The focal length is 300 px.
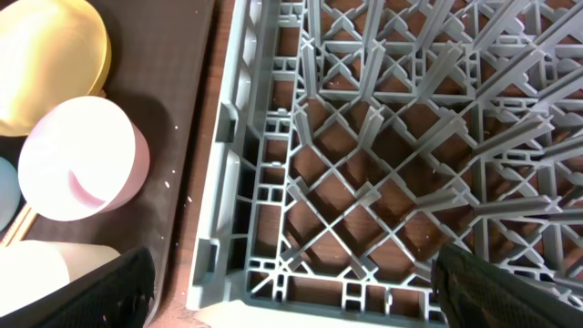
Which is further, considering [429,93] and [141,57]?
[141,57]

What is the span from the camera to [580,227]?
0.814 ft

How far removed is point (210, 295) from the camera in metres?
0.200

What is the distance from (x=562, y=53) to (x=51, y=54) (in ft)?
1.851

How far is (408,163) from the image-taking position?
0.927ft

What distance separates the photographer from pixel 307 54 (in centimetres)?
23.3

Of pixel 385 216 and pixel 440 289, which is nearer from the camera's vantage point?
pixel 440 289

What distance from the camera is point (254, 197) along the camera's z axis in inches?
11.18

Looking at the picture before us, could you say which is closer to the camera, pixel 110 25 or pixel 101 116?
pixel 101 116

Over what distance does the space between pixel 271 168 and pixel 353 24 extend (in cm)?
17.9

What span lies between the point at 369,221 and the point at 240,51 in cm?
18.7

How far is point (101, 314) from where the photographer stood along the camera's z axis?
0.237 feet

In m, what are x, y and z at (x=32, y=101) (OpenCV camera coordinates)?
(-0.308, -0.073, 0.351)

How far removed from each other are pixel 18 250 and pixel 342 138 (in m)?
0.283

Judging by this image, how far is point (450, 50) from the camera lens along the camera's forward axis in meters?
0.214

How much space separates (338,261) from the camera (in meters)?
0.272

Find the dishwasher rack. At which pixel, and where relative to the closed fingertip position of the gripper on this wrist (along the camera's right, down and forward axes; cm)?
(239,164), offset (-4.0, -3.3, 14.7)

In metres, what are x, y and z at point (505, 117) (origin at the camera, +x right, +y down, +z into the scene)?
(0.202, -0.042, 0.274)
